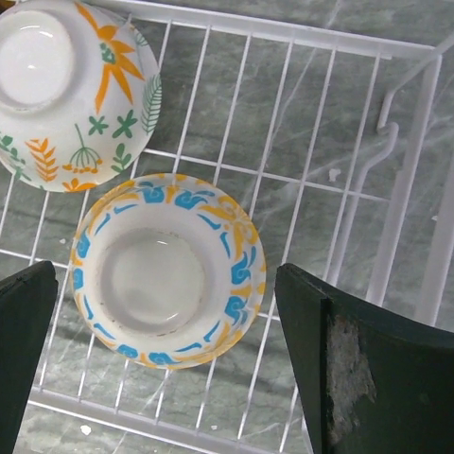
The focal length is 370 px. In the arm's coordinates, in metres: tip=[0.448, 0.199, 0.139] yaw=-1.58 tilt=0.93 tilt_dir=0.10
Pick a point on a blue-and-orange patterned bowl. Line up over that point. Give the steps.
Blue-and-orange patterned bowl: pixel (168, 269)
Going straight down, the gripper lands at: (180, 262)
Error right in the image ≈ -0.005 m
Error up in the image ≈ -0.003 m
Image right, in the arm's axes = (cos(yaw), sin(yaw)) = (cos(-1.58), sin(-1.58)) = (-0.009, -1.000)
Image up, in the arm's axes = (-sin(yaw), cos(yaw)) = (1.000, -0.009)
Move = error right * image right + error up * image up = -0.005 * (-0.009, -1.000) + (-0.003) * (1.000, -0.009) = (-0.003, 0.005) m
Goal = tip + move = (0.448, 0.199) + (-0.003, 0.005) = (0.445, 0.204) m
Length of the move = sqrt((-0.003)^2 + 0.005^2) = 0.006 m
Lined up before moving (within 0.02 m)? 0.006 < 0.02, so yes
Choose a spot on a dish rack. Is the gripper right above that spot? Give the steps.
Dish rack: pixel (106, 390)
Going straight down, the gripper lands at: (180, 262)
Error right in the image ≈ -0.069 m
Error up in the image ≈ -0.105 m
Image right, in the arm's axes = (cos(yaw), sin(yaw)) = (cos(-1.58), sin(-1.58)) = (-0.009, -1.000)
Image up, in the arm's axes = (-sin(yaw), cos(yaw)) = (1.000, -0.009)
Move = error right * image right + error up * image up = -0.069 * (-0.009, -1.000) + (-0.105) * (1.000, -0.009) = (-0.104, 0.070) m
Goal = tip + move = (0.448, 0.199) + (-0.104, 0.070) = (0.344, 0.269) m
Length of the move = sqrt((-0.104)^2 + 0.070^2) = 0.125 m
Lined up (within 0.02 m)? 0.125 >= 0.02, so no
